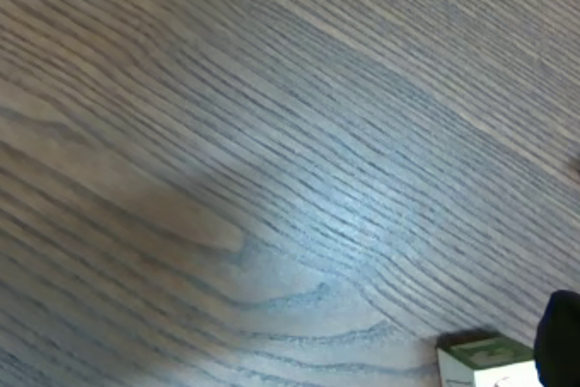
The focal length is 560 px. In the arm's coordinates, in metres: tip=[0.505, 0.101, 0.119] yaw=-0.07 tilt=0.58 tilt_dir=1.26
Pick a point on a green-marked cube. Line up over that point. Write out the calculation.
Green-marked cube: at (493, 381)
Spot straight below the gripper: (192, 246)
Error right in the picture ≈ 0.106 m
Error up in the picture ≈ -0.046 m
Picture right, in the arm's axes = (cos(yaw), sin(yaw)) = (cos(-0.07), sin(-0.07)) = (0.998, -0.070)
Picture up, in the arm's axes = (-sin(yaw), cos(yaw)) = (0.070, 0.998)
Move = error right × picture right + error up × picture up = 0.106 × (0.998, -0.070) + (-0.046) × (0.070, 0.998) = (0.103, -0.053) m
New position = tip + move = (0.505, 0.101) + (0.103, -0.053) = (0.608, 0.048) m
Length of the move = √(0.103² + (-0.053)²) = 0.116 m
Lined up already (within 0.02 m)? 0.116 ≥ 0.02, so no
